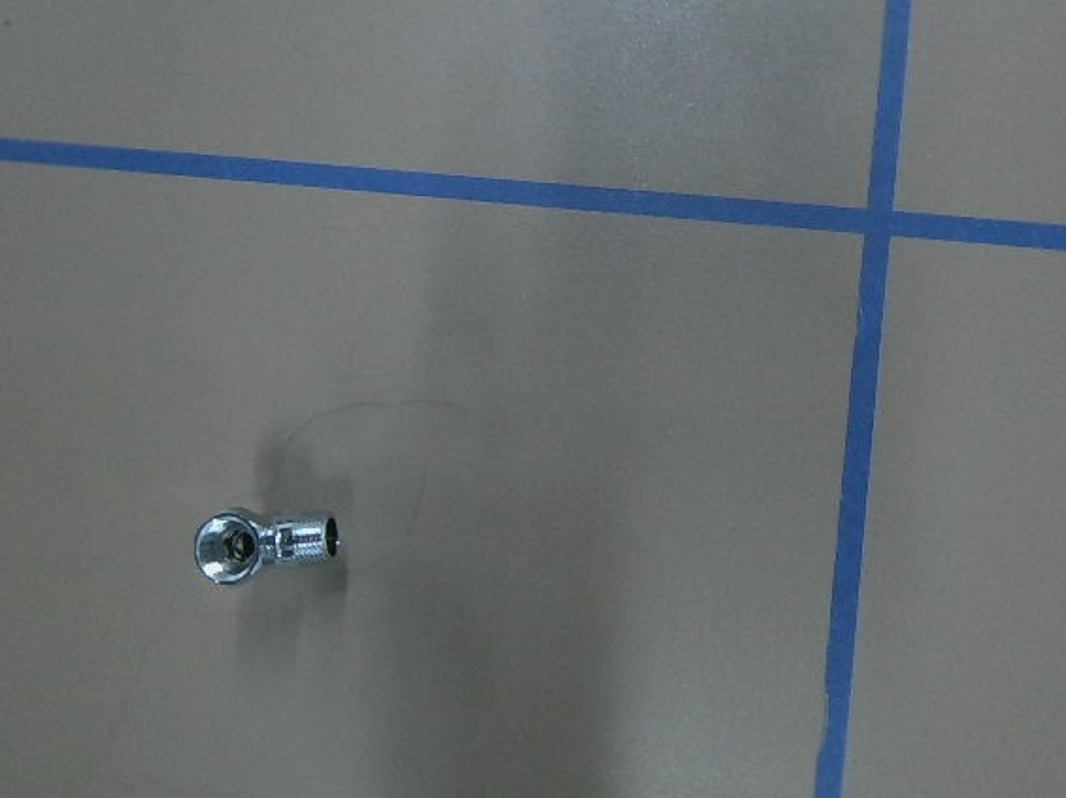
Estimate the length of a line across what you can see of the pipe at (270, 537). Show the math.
Actual size ≈ 4.9 cm
Opposite edges: (195, 557), (334, 520)
Size in pixels = √((334 - 195)² + (557 - 520)²) = 144 px
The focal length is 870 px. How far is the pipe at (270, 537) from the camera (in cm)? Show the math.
Distance from the camera = focal length × actual size / size in pixels = 870 × 4.9 / 144 = 29.6 cm
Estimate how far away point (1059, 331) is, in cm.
34.2
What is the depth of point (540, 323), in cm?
35.8
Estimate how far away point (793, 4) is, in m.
0.361
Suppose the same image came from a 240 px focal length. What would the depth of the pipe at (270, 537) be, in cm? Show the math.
Distance from the camera = focal length × actual size / size in pixels = 240 × 4.9 / 144 = 8.2 cm
